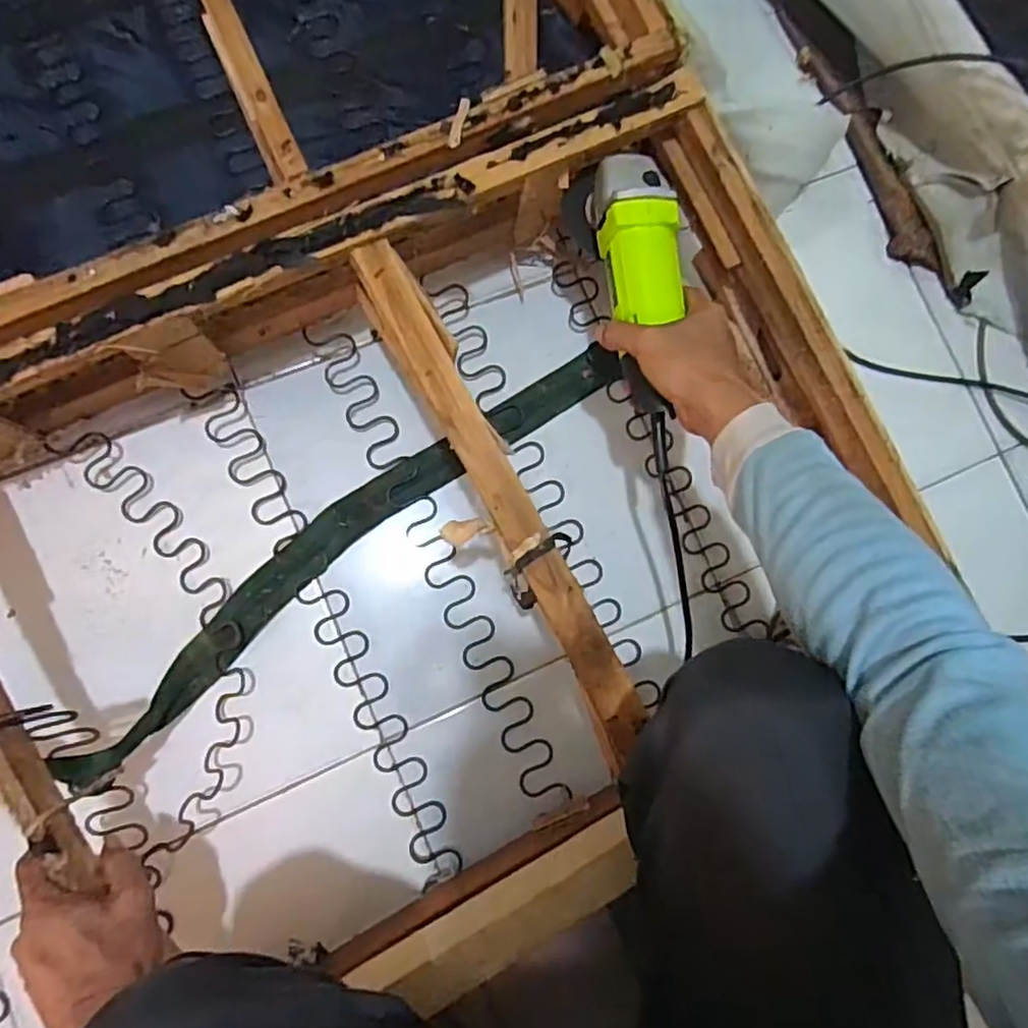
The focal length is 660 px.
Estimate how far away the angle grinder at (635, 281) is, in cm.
59.0
